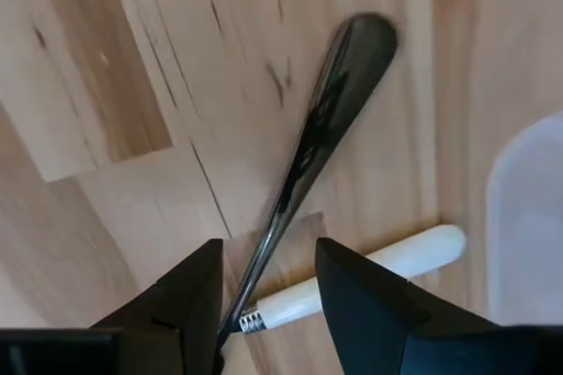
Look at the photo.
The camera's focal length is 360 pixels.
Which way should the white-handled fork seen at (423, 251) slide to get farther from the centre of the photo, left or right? right
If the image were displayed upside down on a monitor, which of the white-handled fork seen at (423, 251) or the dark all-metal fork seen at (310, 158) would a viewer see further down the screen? the dark all-metal fork
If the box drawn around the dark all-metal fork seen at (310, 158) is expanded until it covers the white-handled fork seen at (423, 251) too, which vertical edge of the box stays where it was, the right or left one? left
